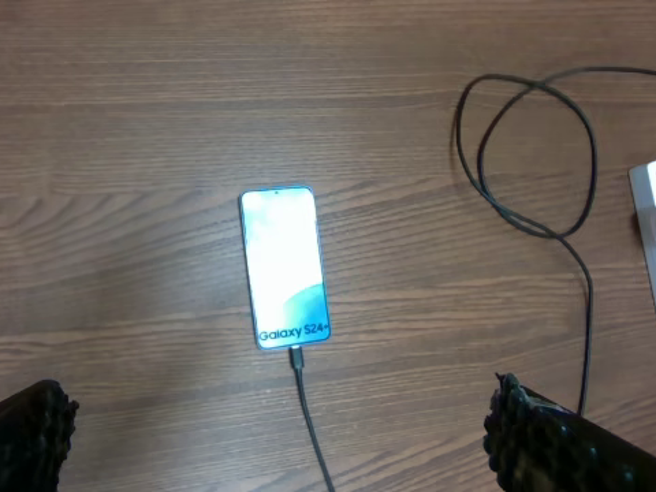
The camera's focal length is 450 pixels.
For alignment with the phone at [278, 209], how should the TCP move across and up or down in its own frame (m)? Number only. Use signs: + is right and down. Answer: -0.006, 0.091
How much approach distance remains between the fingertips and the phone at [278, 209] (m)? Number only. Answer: 0.347
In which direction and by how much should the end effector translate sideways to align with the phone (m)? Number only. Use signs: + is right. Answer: -0.006
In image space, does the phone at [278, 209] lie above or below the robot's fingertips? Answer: above
